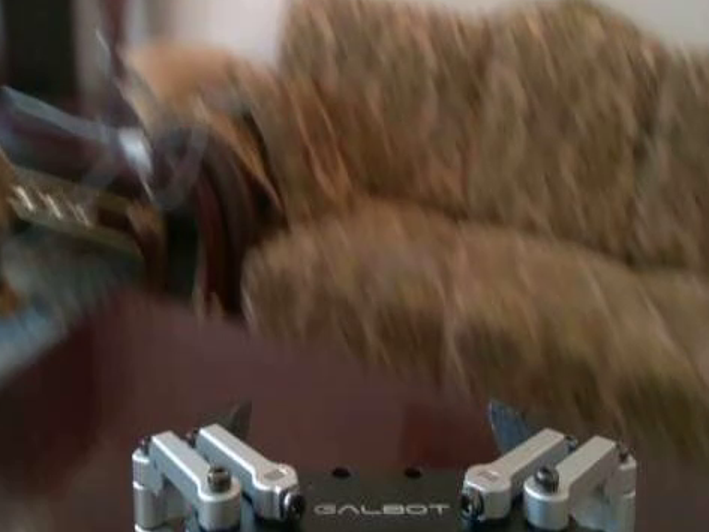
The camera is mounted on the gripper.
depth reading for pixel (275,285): 128 centimeters
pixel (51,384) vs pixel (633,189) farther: Pixel (633,189)
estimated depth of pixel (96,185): 147 centimeters
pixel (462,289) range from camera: 128 centimeters
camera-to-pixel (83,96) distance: 203 centimeters
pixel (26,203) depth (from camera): 150 centimeters
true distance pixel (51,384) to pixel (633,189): 167 centimeters
